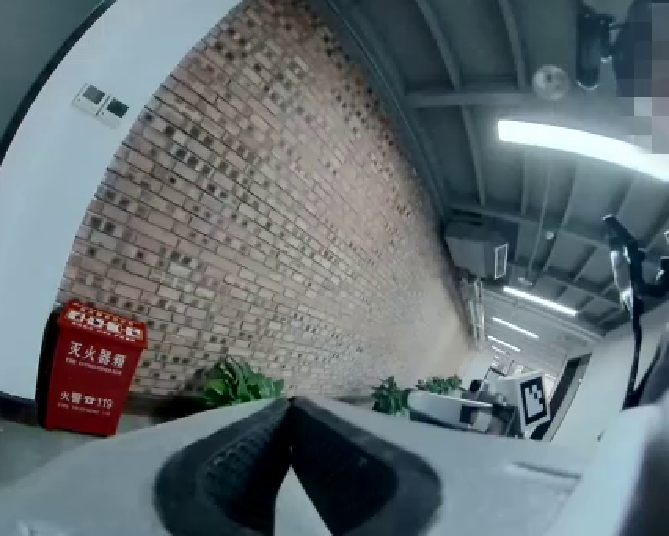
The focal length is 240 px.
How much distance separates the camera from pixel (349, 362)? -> 2.464 metres
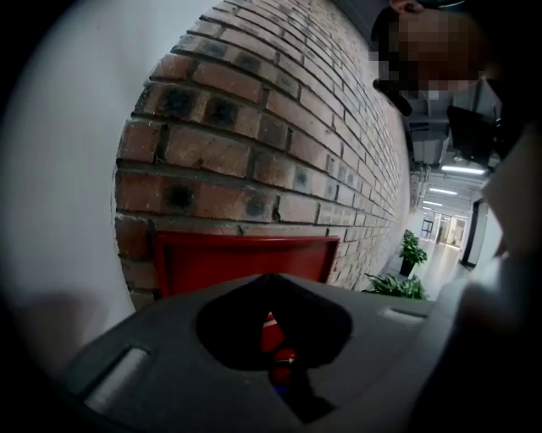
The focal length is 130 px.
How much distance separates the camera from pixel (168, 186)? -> 0.132 metres
